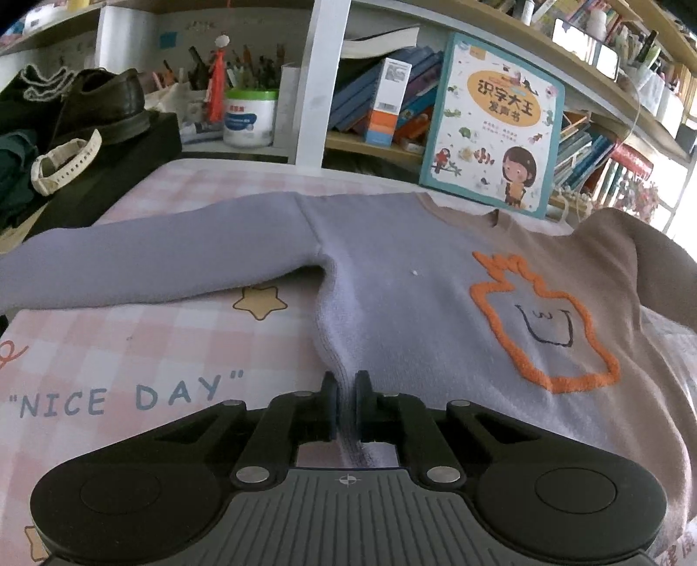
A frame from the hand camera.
depth from camera for pixel 556,136
In cm, please. Number only. Answer: 44.3
Less than 7.5 centimetres between the lens and pixel 106,366? Answer: Nope
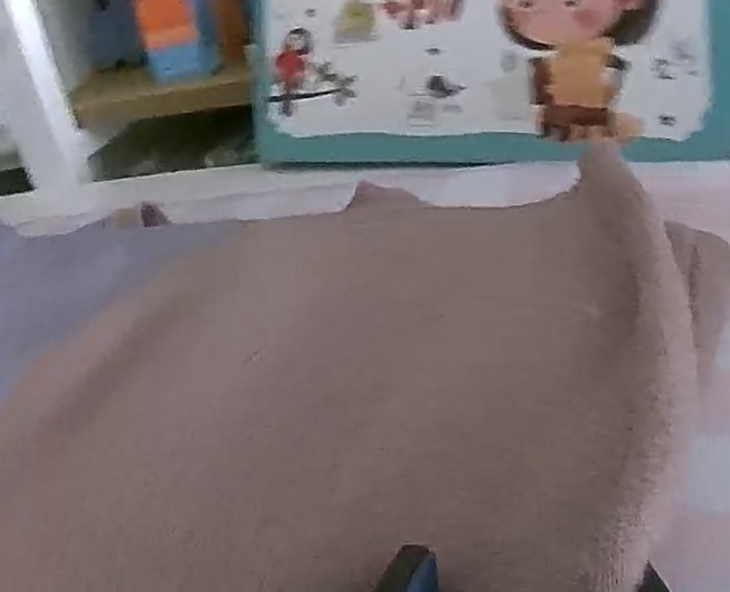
depth from camera for pixel 679,156
In cm, please. Number only. Answer: 32.3
Less than 30 centimetres between the lens and pixel 160,183? Answer: Nope
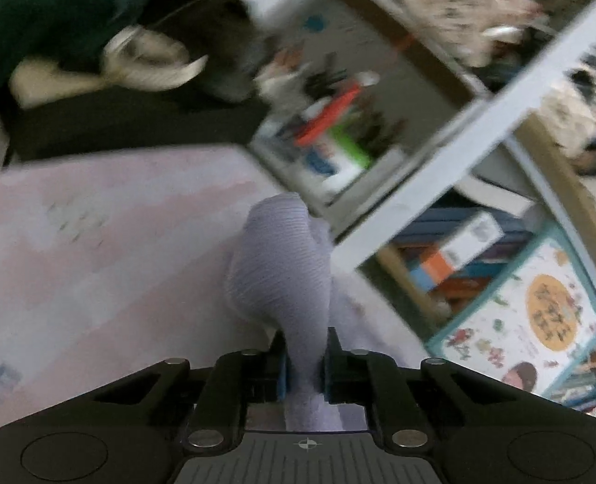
depth from camera for pixel 101,326
In cm, please. Number only. Answer: 15.1
Less than 30 centimetres between the lens and pixel 355,195? Answer: Nope
